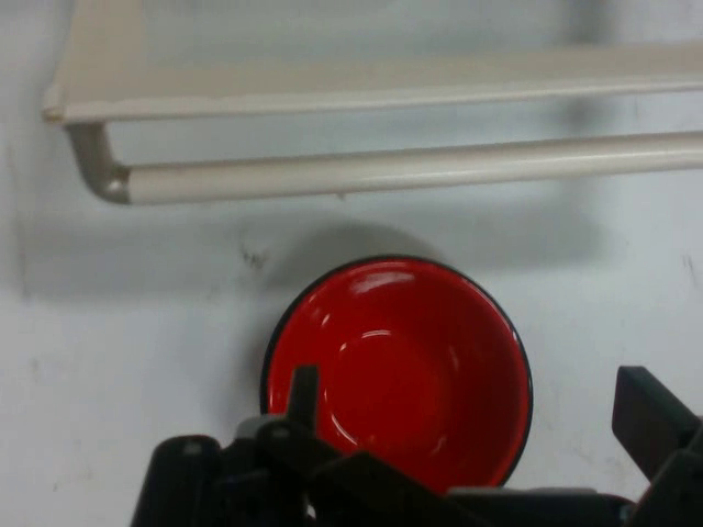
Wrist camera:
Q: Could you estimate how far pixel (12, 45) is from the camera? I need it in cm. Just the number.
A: 47.5
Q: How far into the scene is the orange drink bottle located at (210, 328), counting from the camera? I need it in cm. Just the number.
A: not visible
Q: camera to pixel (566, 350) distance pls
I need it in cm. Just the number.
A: 46.0
